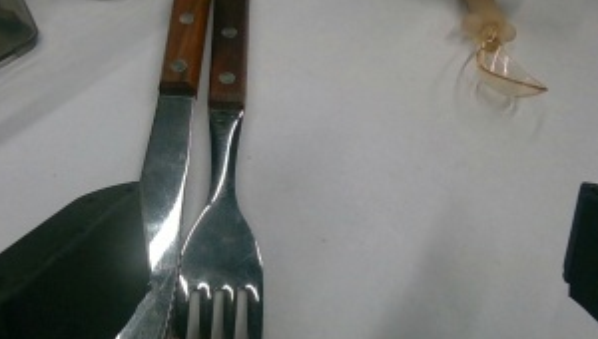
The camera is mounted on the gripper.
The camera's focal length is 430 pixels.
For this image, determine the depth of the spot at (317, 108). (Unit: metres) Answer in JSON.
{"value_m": 0.170}
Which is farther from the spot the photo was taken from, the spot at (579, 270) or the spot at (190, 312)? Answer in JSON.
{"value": "spot at (190, 312)"}
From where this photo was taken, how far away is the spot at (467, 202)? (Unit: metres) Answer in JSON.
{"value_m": 0.151}
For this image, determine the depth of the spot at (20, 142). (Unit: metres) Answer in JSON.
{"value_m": 0.147}
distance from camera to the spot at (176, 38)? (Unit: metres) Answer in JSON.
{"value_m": 0.170}
